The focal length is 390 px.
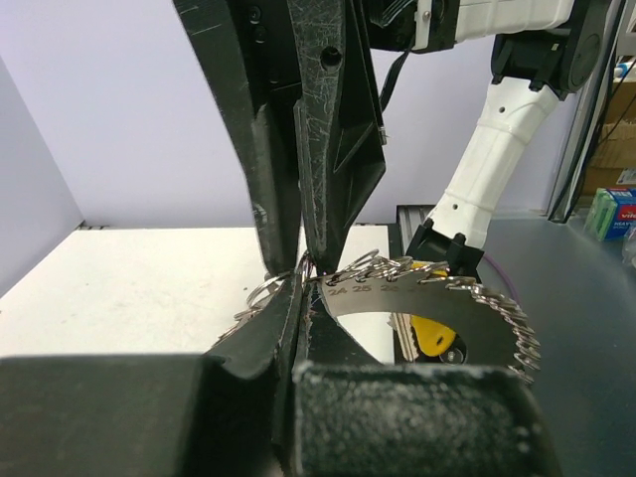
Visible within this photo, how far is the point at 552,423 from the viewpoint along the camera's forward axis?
43.4 cm

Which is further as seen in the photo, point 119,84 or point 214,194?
point 214,194

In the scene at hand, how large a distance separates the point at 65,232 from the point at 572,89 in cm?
96.8

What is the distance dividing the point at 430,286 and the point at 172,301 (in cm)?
58.0

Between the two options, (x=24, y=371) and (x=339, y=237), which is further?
(x=339, y=237)

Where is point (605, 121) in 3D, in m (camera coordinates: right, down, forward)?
(0.524, -0.219, 0.698)

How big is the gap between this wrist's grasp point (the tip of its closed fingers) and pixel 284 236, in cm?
2.3

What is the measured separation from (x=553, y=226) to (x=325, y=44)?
735 millimetres

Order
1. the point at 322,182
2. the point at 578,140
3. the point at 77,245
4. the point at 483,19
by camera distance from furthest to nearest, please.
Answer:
1. the point at 77,245
2. the point at 578,140
3. the point at 483,19
4. the point at 322,182

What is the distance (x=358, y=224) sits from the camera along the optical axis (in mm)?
841

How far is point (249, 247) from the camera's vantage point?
2.495 feet

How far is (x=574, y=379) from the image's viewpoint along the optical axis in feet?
1.558

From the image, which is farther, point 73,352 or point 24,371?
point 73,352

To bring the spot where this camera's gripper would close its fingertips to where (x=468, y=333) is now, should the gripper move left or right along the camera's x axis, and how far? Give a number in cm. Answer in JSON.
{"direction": "right", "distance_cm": 7.0}

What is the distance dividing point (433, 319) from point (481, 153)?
1.110 ft

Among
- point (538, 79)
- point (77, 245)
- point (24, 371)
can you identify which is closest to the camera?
point (24, 371)

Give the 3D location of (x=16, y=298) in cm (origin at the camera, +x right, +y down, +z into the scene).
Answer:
(-54.0, 10.0, 69.5)

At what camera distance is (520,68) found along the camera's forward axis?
0.405m

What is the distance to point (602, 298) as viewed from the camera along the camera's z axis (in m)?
0.575

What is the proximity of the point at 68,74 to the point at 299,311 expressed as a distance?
33.94 inches

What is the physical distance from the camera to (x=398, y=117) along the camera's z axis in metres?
0.714

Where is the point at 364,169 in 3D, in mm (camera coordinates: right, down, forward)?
(22, -34, 178)

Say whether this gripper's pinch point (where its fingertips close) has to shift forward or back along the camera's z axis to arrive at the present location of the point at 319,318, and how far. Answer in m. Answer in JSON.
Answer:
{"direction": "back", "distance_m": 0.047}

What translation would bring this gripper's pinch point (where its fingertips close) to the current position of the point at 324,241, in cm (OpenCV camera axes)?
(0.8, -1.7, 0.1)

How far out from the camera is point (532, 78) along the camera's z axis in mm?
403

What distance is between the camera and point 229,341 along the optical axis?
87 mm

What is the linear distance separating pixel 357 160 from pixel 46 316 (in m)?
0.689
